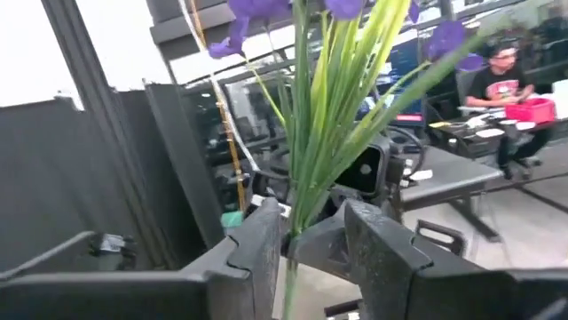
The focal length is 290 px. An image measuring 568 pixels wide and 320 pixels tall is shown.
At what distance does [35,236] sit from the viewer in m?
1.743

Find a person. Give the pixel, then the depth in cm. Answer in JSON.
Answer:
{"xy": [497, 66], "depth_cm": 263.4}

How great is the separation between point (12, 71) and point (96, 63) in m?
2.583

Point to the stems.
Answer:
[310,160]

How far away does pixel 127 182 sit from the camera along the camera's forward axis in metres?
0.438

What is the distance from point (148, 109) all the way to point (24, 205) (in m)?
1.235

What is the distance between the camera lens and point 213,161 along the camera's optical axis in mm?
3610

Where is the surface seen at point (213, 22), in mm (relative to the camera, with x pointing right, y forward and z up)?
(-810, 3022, 1453)

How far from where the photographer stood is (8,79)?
2.104 metres

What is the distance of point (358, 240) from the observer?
0.090 m

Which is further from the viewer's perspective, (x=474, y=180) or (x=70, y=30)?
(x=474, y=180)

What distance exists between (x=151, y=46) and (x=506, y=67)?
354.8 cm

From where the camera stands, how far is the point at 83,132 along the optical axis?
2.102 metres

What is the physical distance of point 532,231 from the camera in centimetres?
204.7

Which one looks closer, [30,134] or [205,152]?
[30,134]

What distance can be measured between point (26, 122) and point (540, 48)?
4602 mm

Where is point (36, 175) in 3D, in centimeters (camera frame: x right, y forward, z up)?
(-160.9, 180.6, -9.7)

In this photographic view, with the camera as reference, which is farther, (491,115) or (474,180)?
(491,115)

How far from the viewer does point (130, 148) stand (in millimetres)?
441
